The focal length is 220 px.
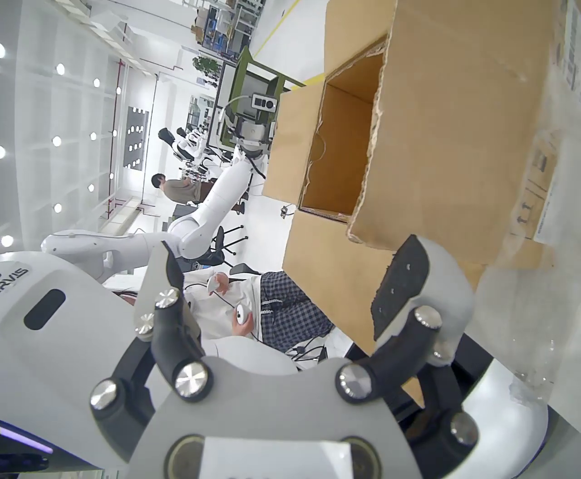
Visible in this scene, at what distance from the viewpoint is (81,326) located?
28.0 centimetres

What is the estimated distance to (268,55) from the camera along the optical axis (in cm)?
351.8

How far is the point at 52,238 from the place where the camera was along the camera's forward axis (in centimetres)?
42.7

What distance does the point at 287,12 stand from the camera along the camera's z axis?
9.810 feet

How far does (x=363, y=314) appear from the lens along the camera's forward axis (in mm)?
224

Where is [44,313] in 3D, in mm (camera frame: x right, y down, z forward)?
(-303, 111, 255)

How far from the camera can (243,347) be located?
16.86 inches

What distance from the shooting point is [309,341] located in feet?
3.124

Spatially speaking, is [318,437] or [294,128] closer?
[318,437]

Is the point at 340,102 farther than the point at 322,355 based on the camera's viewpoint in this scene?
No

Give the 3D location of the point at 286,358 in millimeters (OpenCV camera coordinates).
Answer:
(11, 287, 467)

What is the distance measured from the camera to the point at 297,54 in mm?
2479

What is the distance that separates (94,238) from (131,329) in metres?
0.263

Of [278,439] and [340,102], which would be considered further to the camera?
[340,102]

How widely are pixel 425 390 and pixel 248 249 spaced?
3137 mm

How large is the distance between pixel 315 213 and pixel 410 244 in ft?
0.856

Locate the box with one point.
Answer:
[453, 135]

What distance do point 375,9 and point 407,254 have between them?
327mm
